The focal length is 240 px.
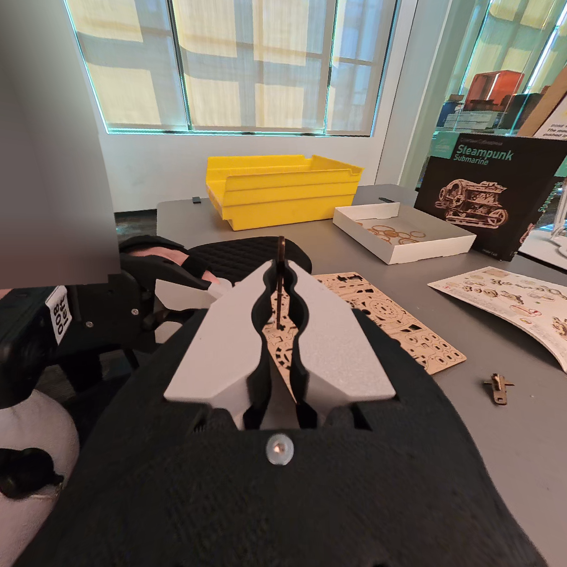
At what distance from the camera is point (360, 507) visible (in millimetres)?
42

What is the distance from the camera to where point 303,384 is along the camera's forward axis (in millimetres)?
72

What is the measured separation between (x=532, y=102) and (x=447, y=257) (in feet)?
14.895

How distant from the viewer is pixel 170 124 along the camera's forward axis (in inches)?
89.65

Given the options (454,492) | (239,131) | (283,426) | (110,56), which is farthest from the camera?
(239,131)

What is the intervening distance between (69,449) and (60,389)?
867mm

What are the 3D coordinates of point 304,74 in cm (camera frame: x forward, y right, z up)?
(250.6, 22.6, 220.4)

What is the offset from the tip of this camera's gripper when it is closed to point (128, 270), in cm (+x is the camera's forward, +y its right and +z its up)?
(3.0, -11.8, -0.3)

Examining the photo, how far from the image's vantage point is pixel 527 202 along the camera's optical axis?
34.5 cm

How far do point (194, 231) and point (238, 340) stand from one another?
0.419 meters

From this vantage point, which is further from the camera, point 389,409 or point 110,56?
point 110,56

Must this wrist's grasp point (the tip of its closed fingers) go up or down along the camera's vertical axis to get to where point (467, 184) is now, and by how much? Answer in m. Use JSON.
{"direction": "up", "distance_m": 0.158}

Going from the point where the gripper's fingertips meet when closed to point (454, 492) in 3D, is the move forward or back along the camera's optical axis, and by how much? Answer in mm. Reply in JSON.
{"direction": "back", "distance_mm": 109}

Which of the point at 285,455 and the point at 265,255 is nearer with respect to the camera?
the point at 285,455

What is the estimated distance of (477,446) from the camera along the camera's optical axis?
167 mm

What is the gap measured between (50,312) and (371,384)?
201mm

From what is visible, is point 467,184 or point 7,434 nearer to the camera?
point 7,434

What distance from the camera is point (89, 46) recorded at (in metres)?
1.836

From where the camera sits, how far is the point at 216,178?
566 mm

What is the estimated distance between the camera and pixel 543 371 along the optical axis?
21.9cm

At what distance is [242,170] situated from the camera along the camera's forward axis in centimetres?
57.8

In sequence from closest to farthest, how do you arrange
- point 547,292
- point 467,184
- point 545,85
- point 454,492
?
point 454,492
point 547,292
point 467,184
point 545,85

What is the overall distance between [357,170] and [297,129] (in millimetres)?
2736

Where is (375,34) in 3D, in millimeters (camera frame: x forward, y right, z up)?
(2576, 993, 2698)

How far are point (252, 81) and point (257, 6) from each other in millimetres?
512

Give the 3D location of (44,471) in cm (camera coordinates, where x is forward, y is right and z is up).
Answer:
(17.7, -17.8, -14.0)

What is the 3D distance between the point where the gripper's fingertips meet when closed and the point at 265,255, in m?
0.198
